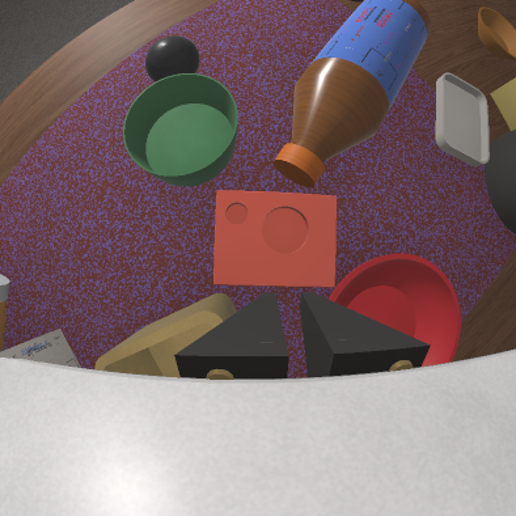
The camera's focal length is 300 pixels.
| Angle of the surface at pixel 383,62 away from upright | 73° |
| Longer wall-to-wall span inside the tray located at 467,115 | 3.3 inches |
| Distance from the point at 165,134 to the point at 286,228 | 4.9 inches |
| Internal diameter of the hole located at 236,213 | 0.5 inches |
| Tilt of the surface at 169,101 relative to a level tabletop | 84° |
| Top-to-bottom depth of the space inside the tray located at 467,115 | 0.4 inches |
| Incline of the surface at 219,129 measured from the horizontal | 0° |
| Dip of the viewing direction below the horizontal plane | 88° |
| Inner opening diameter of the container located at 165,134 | 2.9 inches |
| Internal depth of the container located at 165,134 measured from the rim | 1.5 inches |
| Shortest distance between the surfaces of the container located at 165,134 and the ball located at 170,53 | 0.3 inches |
